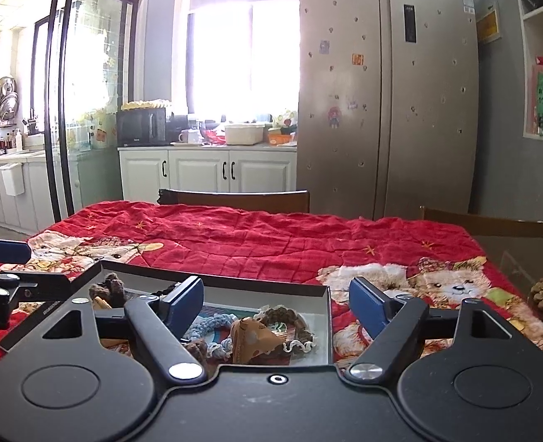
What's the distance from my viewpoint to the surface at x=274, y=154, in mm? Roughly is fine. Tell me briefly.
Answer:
1832 millimeters from the camera.
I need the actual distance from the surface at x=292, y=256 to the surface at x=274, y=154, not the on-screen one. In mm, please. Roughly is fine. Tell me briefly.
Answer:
Just about 1407 millimeters.
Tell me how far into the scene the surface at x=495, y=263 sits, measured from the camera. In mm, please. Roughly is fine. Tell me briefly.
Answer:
I'd say 428 millimeters.
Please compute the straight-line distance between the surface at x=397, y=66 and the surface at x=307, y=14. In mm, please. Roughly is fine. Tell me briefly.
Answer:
Straight line: 491 millimeters.
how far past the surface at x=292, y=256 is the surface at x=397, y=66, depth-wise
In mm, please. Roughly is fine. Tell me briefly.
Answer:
710 millimeters, approximately.
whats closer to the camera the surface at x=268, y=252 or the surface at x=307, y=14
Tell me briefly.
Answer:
The surface at x=268, y=252, it seems.
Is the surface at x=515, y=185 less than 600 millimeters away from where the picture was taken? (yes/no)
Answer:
No.
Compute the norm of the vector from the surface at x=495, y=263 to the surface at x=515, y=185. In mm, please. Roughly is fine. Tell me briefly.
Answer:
Somewhere around 866 millimeters.
